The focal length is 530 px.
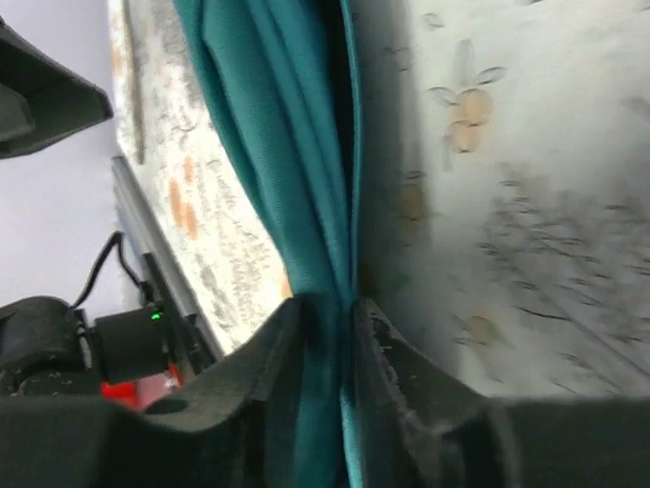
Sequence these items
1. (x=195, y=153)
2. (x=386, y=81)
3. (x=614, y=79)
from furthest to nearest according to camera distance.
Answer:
(x=195, y=153)
(x=386, y=81)
(x=614, y=79)

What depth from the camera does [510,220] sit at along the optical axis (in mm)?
127

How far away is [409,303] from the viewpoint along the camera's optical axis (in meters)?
0.168

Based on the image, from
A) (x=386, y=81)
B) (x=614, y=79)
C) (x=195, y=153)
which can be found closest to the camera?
(x=614, y=79)

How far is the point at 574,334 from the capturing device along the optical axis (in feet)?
0.379

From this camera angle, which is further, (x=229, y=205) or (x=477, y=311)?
(x=229, y=205)

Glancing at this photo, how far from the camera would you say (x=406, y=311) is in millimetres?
170

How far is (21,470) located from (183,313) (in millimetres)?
432

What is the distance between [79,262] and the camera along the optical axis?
0.745 m

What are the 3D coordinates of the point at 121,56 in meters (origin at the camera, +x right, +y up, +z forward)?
(-0.202, 0.186, 0.518)

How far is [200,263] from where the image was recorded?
1.259ft

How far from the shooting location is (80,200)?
0.702 m

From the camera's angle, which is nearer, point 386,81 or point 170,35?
point 386,81

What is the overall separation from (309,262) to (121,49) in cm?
45.9

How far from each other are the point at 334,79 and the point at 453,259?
0.063 m

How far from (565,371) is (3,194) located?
0.702 m

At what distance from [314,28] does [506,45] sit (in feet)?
0.182

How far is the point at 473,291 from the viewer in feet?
0.462

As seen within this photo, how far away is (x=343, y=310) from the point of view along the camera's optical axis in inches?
5.70

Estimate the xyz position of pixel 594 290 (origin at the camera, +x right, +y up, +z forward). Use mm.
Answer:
(57, -10, 110)

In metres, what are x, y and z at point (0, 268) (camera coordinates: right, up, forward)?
(-0.429, -0.032, 0.691)

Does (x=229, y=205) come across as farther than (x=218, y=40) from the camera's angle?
Yes

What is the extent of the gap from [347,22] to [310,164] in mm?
45
